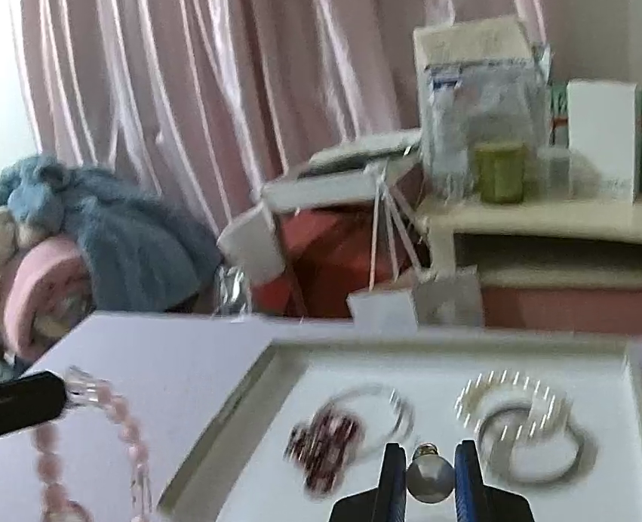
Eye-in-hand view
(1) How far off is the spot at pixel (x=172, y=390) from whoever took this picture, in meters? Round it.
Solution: Roughly 0.43 meters.
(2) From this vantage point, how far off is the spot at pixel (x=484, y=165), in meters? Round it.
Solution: Roughly 0.66 meters.
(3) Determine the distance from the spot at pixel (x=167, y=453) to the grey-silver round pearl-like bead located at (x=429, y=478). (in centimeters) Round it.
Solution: Roughly 30 centimeters.
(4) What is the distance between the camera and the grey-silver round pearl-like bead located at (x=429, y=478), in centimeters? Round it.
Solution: Roughly 11 centimeters.
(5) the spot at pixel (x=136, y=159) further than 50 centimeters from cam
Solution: Yes.
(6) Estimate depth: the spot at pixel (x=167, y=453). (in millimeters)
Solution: Roughly 346 millimeters.
